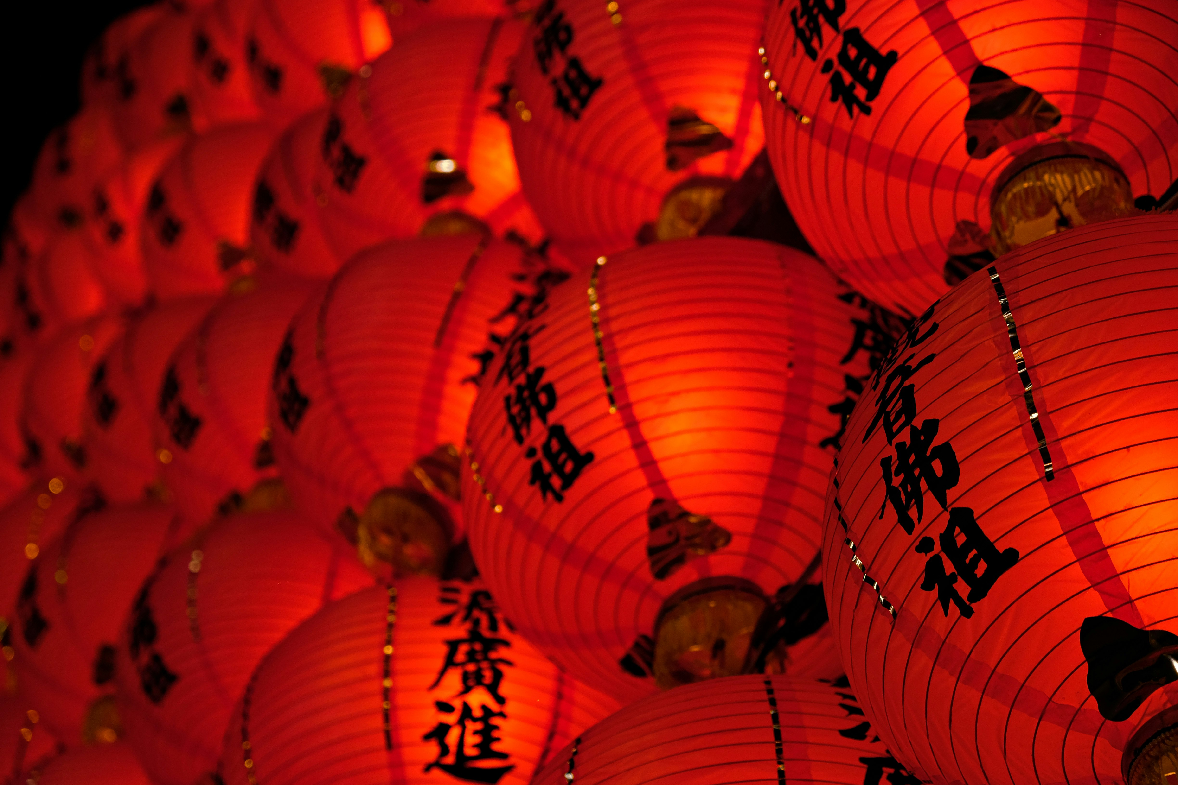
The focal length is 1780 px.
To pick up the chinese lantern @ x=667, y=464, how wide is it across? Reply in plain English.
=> Somewhere near 1.1 feet.
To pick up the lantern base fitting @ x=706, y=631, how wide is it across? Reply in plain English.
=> Somewhere near 0.3 feet.
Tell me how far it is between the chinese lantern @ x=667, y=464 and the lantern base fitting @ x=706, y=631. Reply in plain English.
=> Somewhere around 0.4 feet.
